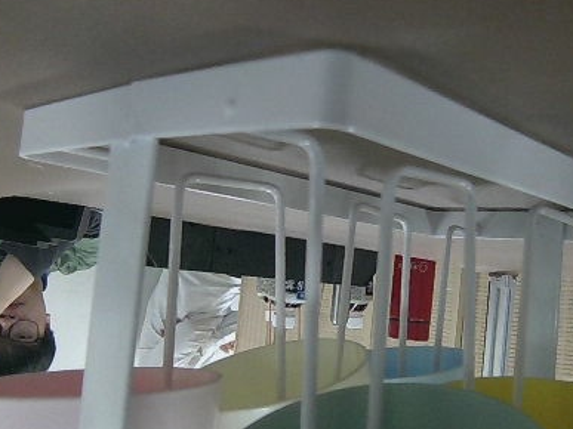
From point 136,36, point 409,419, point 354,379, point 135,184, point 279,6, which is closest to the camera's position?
point 279,6

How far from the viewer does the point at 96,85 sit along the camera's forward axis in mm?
173

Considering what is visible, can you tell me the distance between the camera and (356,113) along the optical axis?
0.124 m

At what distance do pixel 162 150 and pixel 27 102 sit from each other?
0.050m

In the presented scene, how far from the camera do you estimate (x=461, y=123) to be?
0.488 ft

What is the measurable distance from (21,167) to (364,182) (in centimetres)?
17.9

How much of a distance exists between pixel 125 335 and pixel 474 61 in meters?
0.099

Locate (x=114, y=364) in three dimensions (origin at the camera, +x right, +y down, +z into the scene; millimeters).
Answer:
(-40, 35, 163)

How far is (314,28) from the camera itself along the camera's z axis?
117 mm

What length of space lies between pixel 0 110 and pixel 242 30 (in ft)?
0.411

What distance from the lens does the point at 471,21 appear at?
10.5 cm

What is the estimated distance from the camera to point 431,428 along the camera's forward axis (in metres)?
0.184

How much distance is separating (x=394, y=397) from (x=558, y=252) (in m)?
0.166

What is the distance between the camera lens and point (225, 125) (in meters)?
0.140

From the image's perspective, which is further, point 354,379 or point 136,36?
point 354,379

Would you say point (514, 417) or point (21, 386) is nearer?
point (514, 417)

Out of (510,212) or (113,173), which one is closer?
(113,173)

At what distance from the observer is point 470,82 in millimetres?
135

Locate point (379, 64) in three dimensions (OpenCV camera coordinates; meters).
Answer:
(0.017, -0.028, 0.128)

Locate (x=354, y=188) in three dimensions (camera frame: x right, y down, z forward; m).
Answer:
(0.031, -0.012, 0.311)

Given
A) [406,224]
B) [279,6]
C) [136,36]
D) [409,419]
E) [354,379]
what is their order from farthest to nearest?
[406,224], [354,379], [409,419], [136,36], [279,6]

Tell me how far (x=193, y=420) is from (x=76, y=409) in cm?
3.4

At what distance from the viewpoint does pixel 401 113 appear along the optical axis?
133 millimetres
